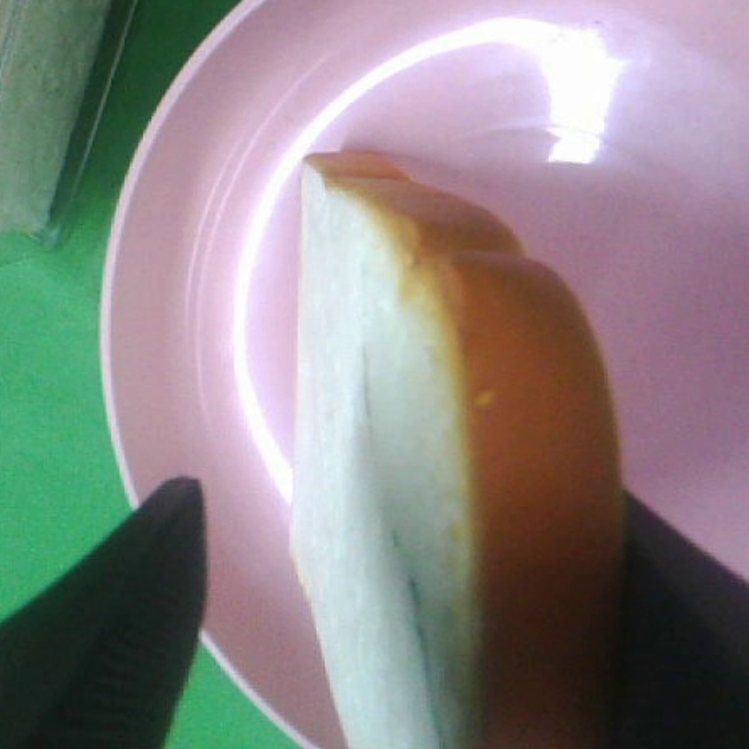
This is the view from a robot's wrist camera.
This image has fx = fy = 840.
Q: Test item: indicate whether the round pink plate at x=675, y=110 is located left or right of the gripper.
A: right
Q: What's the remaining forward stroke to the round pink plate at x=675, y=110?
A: 6.9 centimetres
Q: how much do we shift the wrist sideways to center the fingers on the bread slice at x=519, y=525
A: right 1.4 centimetres
